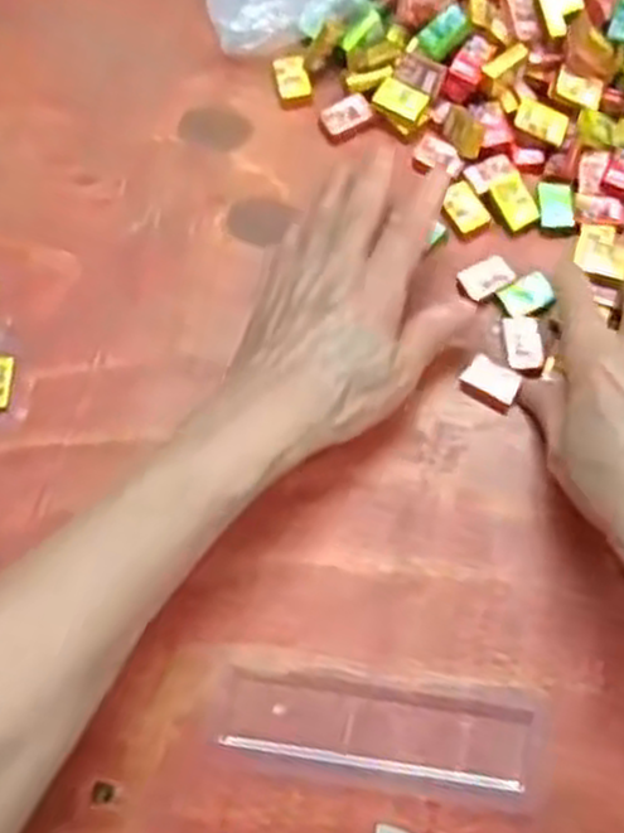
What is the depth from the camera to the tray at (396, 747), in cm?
40.0
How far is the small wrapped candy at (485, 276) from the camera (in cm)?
47.4
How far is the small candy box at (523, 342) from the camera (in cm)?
46.0
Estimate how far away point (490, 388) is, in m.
0.452
